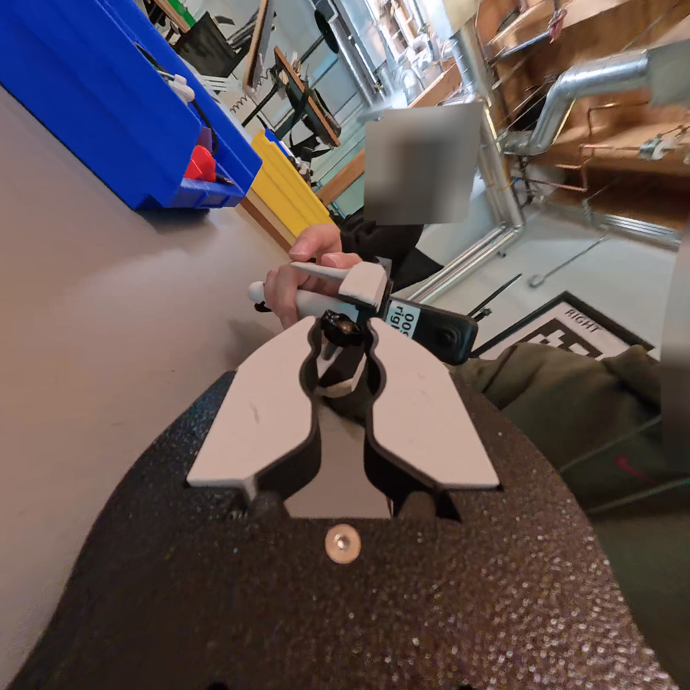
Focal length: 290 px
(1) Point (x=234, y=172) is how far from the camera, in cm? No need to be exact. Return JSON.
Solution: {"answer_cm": 42}
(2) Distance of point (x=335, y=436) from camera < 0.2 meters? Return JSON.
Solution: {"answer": false}
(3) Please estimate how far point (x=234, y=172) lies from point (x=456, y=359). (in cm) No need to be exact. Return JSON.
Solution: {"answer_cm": 40}
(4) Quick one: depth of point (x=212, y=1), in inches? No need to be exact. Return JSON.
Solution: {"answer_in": 186}
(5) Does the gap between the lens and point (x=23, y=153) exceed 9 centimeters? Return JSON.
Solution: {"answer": true}
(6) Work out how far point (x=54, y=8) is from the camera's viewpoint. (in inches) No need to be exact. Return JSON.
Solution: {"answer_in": 8}
